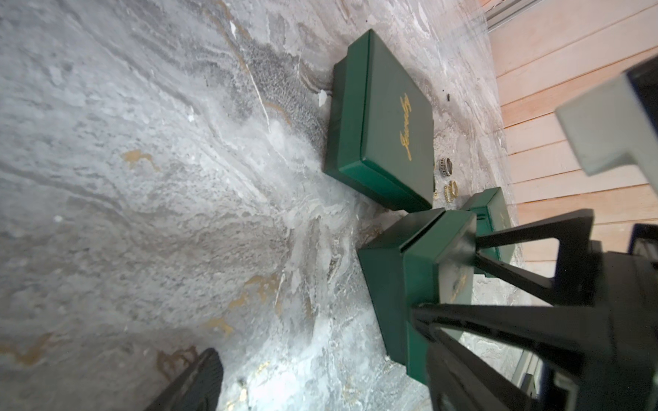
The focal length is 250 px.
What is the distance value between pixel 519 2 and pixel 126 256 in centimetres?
85.6

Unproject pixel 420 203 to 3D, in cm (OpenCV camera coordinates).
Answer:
(6.4, -0.1, 17.6)

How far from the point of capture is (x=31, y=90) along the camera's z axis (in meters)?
0.074

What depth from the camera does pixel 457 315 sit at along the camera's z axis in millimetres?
121

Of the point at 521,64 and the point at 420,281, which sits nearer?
the point at 420,281

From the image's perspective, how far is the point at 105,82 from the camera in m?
0.088

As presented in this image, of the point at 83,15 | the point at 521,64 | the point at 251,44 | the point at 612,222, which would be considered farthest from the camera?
the point at 521,64

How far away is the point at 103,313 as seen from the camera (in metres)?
0.077

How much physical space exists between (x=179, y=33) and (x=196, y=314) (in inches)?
4.35

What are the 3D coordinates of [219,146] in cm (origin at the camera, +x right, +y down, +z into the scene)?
(-5.0, -2.5, 11.3)

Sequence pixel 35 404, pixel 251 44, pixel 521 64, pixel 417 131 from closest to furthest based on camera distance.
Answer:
pixel 35 404, pixel 251 44, pixel 417 131, pixel 521 64

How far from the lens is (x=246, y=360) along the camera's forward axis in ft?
0.346

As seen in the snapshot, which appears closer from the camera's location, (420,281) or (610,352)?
(610,352)

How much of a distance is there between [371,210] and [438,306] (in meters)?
0.077

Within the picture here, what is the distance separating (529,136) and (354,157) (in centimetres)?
68.4

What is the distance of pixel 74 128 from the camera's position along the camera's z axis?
8.0cm

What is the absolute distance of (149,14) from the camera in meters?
0.101

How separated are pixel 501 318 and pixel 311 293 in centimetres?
8.9

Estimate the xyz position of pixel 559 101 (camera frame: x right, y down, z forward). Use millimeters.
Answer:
(517, -218, 581)

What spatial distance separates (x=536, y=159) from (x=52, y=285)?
79.8 cm

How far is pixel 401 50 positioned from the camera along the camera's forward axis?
0.264 metres

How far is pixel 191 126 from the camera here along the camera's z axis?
0.106 metres

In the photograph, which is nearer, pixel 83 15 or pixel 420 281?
pixel 83 15
